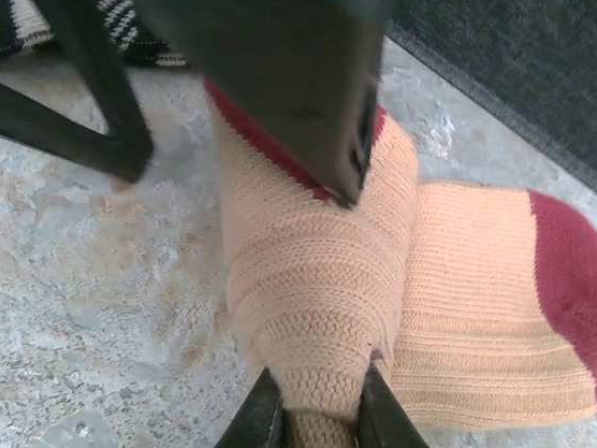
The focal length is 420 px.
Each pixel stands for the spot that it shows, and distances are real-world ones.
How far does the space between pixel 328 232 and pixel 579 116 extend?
15.6 centimetres

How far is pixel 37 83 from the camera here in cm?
13.8

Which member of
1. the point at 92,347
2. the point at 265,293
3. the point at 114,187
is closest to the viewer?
the point at 265,293

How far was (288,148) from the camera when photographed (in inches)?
2.39

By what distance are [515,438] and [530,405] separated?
0.052ft

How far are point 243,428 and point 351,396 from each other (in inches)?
0.83

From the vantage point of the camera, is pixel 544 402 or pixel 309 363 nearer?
pixel 309 363

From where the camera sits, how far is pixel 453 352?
0.399 ft

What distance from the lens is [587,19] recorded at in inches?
6.08

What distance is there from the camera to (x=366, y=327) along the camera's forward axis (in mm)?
83

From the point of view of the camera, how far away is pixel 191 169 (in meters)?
0.14

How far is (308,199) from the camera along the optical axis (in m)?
0.09

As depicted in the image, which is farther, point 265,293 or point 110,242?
point 110,242

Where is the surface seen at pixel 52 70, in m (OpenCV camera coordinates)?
(-0.082, -0.051, 0.141)

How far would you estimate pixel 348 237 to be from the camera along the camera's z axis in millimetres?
89

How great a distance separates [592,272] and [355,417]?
11.2cm

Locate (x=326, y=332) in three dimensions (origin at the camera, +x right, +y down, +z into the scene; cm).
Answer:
(0.5, 2.0, 7.8)

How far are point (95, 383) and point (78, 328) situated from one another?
1.5cm

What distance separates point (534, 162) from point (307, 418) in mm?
175

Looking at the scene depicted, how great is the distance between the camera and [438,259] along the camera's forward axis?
5.17 inches

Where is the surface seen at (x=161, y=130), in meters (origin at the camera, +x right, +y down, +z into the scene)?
(-0.046, -0.032, 0.143)

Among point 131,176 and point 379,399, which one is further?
point 131,176

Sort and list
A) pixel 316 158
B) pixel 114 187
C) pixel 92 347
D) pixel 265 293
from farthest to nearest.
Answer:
pixel 114 187 → pixel 92 347 → pixel 265 293 → pixel 316 158
